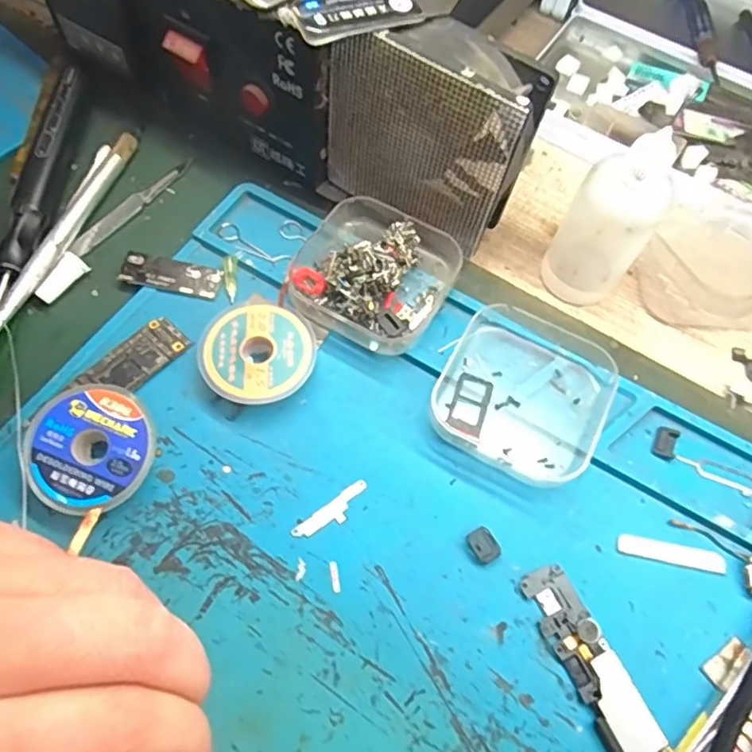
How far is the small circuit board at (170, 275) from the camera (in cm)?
25.5
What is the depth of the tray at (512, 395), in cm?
23.3
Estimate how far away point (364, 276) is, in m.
0.24
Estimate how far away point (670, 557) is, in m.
0.21
